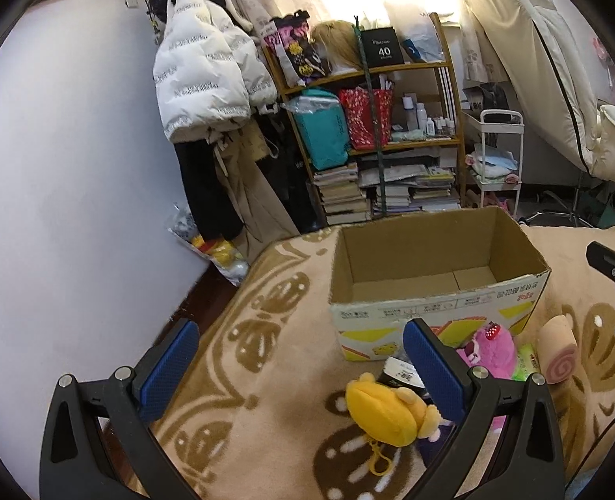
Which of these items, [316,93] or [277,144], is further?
[277,144]

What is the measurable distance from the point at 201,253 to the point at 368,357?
97.6cm

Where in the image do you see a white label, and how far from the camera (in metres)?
(399, 375), 0.189 metres

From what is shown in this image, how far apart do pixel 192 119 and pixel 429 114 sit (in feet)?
3.27

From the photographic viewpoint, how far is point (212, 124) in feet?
2.24

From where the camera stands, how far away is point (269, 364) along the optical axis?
0.32m

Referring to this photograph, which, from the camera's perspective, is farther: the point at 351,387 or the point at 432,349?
the point at 351,387

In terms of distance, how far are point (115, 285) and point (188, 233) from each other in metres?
0.40

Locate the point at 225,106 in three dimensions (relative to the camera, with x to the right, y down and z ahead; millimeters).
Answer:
(-236, -417, 591)

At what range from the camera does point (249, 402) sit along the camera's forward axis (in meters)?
0.27

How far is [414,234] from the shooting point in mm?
312

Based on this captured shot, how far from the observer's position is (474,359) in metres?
0.17

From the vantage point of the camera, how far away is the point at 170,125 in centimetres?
53.8

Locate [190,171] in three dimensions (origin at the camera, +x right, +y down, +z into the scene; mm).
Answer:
(-453, -306, 837)

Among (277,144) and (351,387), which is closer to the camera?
(351,387)

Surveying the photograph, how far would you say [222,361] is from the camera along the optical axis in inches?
13.64

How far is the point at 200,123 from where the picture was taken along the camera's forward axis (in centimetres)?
56.5

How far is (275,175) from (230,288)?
0.62 metres

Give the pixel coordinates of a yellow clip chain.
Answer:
(388, 411)
